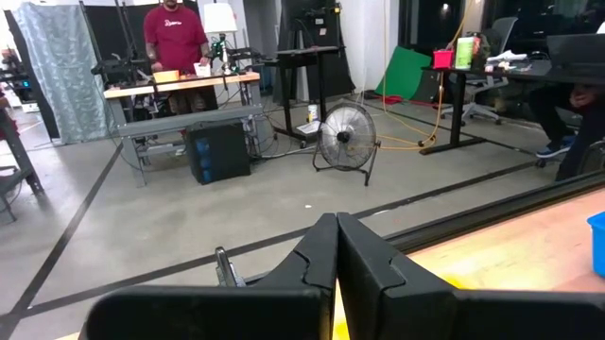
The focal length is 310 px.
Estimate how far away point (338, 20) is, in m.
3.26
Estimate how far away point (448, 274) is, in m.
0.32
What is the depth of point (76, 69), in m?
3.51
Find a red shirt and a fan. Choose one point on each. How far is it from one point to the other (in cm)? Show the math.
Red shirt: at (175, 32), depth ≈ 246.6 cm
Fan: at (347, 143), depth ≈ 232.4 cm
Gap across the image ≈ 165.1 cm
Depth gap = 246.6 - 232.4 = 14.2 cm
Straight-line distance = sqrt(gap across the image^2 + depth gap^2) = sqrt(165.1^2 + 14.2^2) = 165.7 cm
